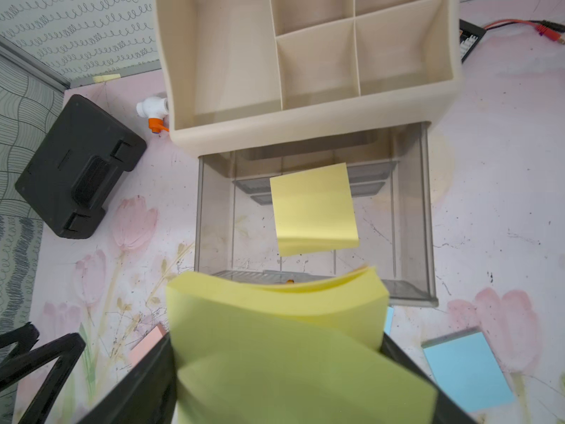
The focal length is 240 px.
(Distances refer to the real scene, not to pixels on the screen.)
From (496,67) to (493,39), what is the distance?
0.05 metres

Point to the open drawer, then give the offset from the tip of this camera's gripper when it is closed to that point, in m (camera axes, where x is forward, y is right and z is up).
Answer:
[427,220], offset (0.074, 0.105, 0.044)

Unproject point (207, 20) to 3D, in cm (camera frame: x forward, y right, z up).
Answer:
(22.0, -7.3, 17.1)

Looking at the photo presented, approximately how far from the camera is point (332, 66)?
7.32 inches

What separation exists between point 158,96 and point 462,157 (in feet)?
1.94

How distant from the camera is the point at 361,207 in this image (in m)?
0.40

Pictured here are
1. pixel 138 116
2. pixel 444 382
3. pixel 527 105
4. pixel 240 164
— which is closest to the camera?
pixel 240 164

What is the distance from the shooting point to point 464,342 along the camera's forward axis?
0.33m

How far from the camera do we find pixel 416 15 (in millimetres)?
157

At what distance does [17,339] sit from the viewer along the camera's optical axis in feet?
0.71

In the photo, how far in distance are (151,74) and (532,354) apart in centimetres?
80.3

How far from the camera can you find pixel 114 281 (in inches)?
18.00

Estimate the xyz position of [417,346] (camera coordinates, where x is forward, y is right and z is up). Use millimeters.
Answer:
(350, 191, -178)

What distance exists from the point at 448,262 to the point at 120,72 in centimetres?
78.2

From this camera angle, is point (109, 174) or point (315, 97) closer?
point (315, 97)

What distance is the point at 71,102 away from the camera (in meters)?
0.47

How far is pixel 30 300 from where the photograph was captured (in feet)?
1.71

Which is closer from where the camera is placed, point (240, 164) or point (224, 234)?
point (224, 234)
